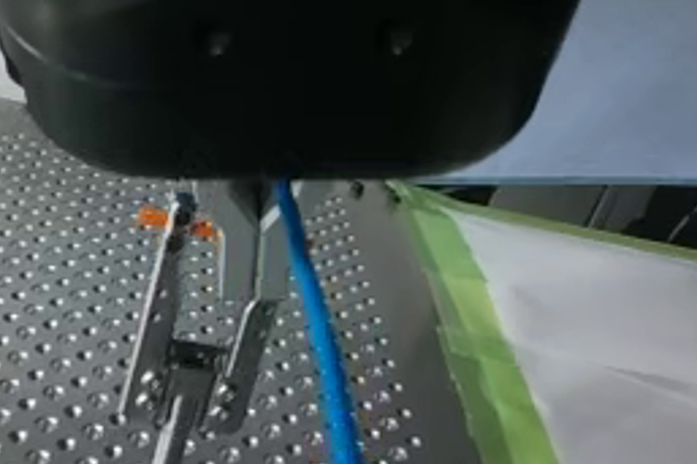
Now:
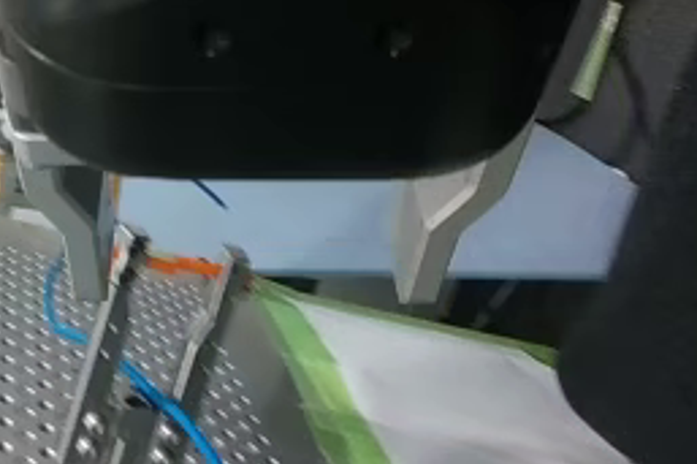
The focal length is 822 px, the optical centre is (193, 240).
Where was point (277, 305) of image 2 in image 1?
[430, 217]
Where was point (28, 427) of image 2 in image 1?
hidden
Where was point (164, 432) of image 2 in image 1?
[219, 391]
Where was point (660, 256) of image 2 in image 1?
out of view
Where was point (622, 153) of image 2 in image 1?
out of view
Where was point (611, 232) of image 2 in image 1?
out of view
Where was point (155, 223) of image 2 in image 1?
hidden
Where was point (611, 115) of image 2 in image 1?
out of view
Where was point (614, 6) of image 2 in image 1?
out of view
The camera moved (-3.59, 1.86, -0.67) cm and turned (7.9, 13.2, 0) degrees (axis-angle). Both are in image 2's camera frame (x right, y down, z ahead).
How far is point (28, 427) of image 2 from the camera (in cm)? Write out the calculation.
Match in image 1: hidden, so can't triangulate
Estimated depth: about 39.8 cm
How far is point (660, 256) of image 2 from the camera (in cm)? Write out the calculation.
Match in image 1: out of view, so can't triangulate
Estimated depth: about 68.1 cm
